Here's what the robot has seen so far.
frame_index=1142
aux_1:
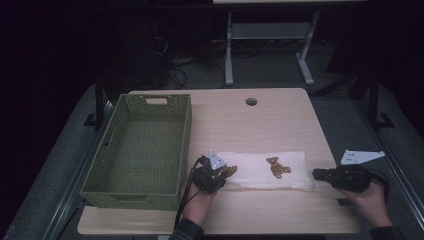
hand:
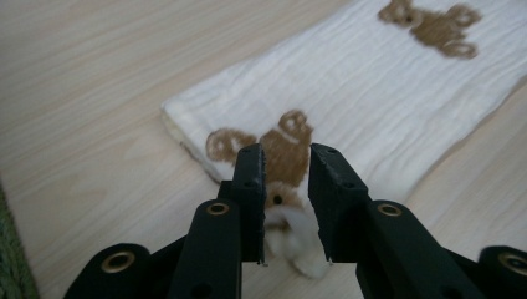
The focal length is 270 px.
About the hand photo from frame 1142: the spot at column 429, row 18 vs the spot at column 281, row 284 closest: the spot at column 281, row 284
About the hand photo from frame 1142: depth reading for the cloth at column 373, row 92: 19 centimeters
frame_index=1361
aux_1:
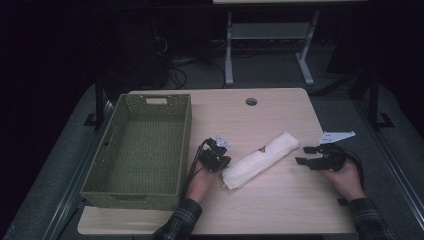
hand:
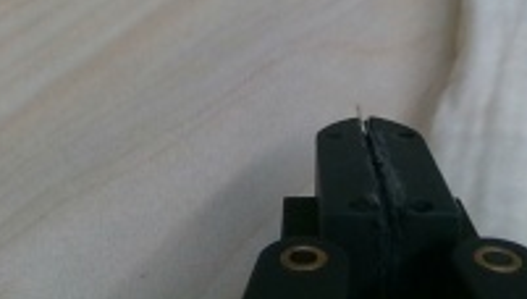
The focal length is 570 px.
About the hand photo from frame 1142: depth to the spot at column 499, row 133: 17 centimeters
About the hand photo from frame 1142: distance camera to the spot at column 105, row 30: 22 centimeters
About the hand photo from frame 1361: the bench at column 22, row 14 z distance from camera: 15 centimeters
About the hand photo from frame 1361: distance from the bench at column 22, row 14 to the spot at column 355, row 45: 8 centimeters
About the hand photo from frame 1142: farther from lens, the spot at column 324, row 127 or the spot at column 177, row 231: the spot at column 324, row 127
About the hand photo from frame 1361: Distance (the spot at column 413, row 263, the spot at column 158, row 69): 8 centimeters
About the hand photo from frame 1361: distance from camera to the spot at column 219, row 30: 14 centimeters
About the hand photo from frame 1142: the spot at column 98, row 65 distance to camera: 21 centimeters
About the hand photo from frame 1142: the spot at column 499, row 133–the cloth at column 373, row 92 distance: 8 centimeters
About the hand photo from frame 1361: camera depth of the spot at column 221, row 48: 14 centimeters
